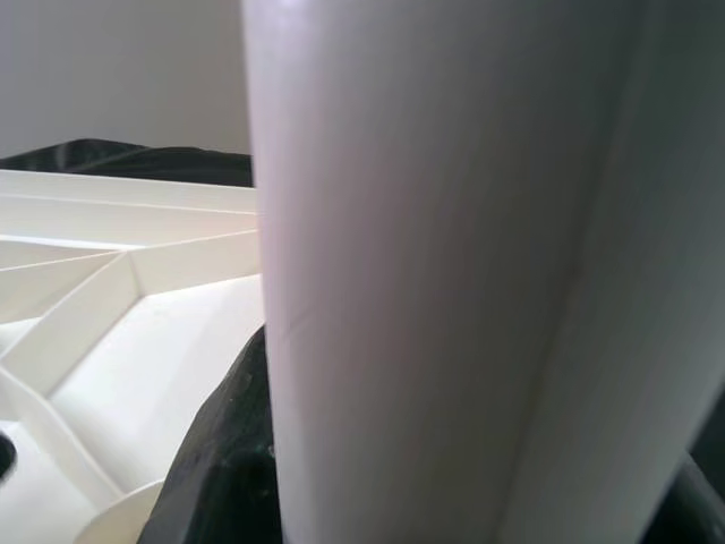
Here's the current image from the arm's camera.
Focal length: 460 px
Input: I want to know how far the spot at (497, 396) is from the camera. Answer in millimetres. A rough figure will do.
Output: 55 mm.
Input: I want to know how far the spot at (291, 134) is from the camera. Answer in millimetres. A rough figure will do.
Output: 54 mm.
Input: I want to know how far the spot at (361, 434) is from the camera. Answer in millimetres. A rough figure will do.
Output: 60 mm.
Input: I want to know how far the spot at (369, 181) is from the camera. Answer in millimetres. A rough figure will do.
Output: 50 mm.
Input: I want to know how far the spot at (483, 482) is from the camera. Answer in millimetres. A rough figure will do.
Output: 61 mm.
